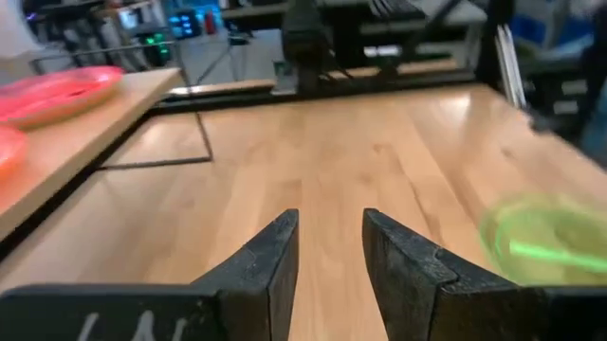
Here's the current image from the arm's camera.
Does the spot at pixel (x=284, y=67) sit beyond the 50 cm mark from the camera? Yes
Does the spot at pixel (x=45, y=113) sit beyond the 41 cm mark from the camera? No
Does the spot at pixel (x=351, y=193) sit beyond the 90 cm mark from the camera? No
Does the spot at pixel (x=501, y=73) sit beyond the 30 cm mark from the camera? Yes
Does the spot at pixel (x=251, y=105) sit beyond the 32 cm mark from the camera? Yes
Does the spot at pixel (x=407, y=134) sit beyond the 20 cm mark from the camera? Yes
